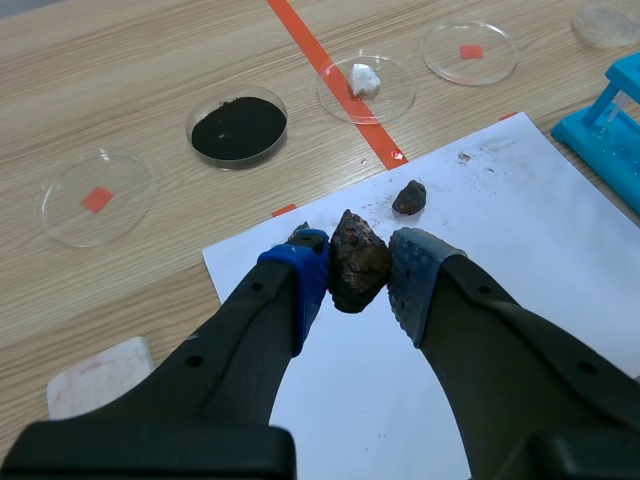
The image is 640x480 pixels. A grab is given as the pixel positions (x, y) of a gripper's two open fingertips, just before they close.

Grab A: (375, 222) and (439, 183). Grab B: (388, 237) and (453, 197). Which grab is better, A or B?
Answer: A

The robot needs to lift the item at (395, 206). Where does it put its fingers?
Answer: [[391, 188], [430, 219]]

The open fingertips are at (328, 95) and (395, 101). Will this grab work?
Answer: No

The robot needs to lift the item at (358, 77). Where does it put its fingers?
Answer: [[339, 71], [388, 97]]

